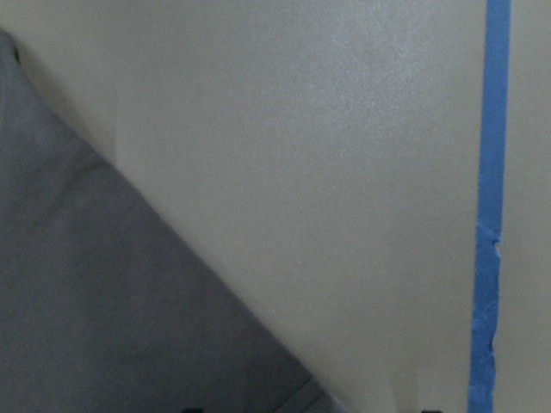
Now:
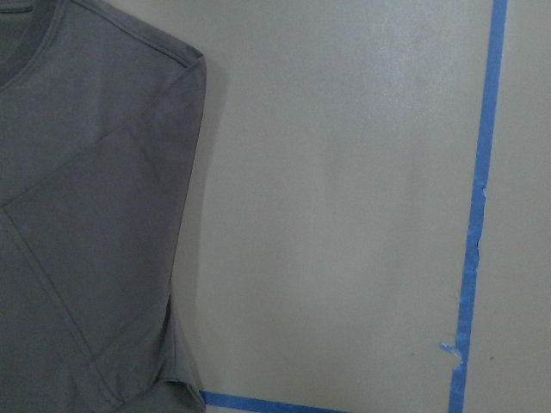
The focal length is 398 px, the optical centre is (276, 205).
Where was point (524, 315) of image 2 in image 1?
out of view
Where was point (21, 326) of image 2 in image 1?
out of view
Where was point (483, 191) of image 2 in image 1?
[494, 248]
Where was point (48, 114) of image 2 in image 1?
out of view
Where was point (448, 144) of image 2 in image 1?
[427, 167]
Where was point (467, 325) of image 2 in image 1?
out of view
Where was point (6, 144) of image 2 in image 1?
out of view
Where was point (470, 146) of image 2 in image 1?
[467, 169]
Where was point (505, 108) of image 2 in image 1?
[523, 100]
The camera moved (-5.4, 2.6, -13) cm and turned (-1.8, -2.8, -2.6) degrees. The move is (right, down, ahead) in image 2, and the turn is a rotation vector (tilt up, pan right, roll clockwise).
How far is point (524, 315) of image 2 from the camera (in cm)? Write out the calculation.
Same point in image 1: out of view, so can't triangulate
Depth by eye ≈ 28.1 cm
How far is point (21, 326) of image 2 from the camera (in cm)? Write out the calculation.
Same point in image 1: out of view, so can't triangulate
Depth by eye ≈ 30.2 cm
